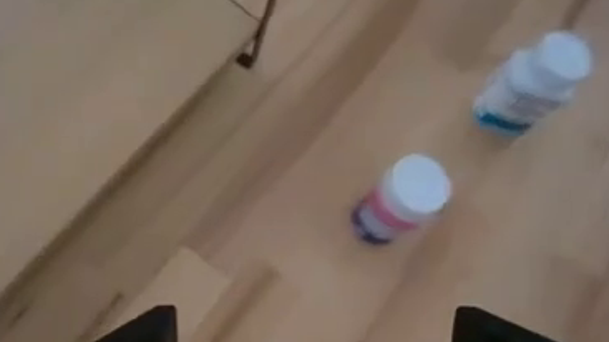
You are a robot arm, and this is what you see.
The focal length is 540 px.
[request] Which side of the frame should the arm head for if it wants to avoid the white-capped medicine bottle @ column 400, row 205: right or left?
A: right B: left
[reply] B
[request] Which side edge of the image is the white-capped medicine bottle @ column 400, row 205 not close to, left or right?
A: right B: left
[reply] B
